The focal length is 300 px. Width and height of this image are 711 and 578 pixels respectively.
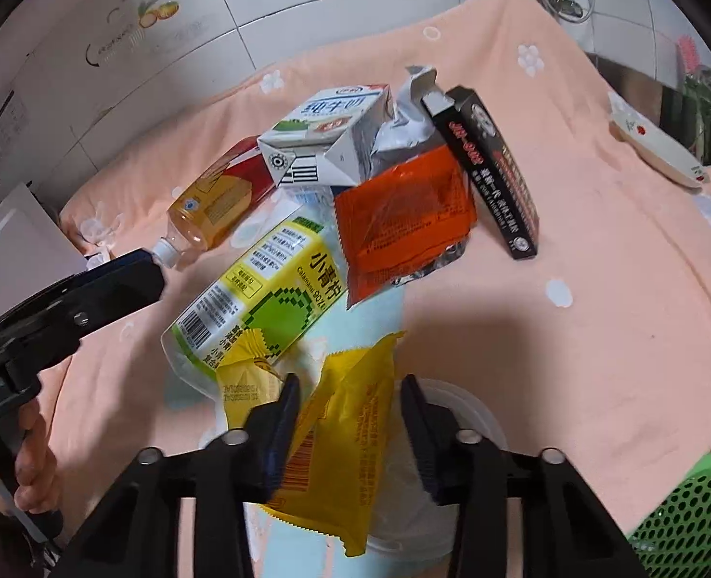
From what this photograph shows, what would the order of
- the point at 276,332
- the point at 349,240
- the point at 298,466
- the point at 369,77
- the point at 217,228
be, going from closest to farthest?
the point at 298,466 < the point at 349,240 < the point at 276,332 < the point at 217,228 < the point at 369,77

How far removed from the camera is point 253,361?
0.139 metres

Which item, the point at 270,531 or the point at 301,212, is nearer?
the point at 270,531

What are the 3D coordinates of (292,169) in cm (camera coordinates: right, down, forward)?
(-4.0, -7.7, 17.7)

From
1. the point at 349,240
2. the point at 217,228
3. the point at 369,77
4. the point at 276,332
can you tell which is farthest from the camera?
the point at 369,77

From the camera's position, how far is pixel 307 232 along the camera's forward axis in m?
0.167

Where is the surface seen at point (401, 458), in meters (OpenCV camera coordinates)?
(0.020, 0.071, 0.109)

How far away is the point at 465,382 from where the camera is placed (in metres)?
0.142

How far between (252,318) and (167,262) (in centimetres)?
17.1

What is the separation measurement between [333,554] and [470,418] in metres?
0.096

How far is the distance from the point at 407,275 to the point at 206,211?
0.203 metres

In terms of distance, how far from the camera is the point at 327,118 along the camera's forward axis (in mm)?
169

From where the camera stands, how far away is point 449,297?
17.9 cm

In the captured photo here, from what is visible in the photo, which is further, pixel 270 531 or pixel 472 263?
pixel 472 263

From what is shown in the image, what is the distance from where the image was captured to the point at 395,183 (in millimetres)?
141

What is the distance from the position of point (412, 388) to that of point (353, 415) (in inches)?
0.99

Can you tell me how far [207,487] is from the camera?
0.166 feet

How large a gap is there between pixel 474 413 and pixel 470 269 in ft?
0.322

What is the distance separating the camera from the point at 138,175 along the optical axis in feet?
1.151

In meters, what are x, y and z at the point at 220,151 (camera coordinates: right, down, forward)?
(-0.192, -0.201, 0.365)

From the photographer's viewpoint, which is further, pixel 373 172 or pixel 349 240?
pixel 373 172

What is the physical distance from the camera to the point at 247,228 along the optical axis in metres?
0.296

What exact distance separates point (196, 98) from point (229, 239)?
0.254 meters
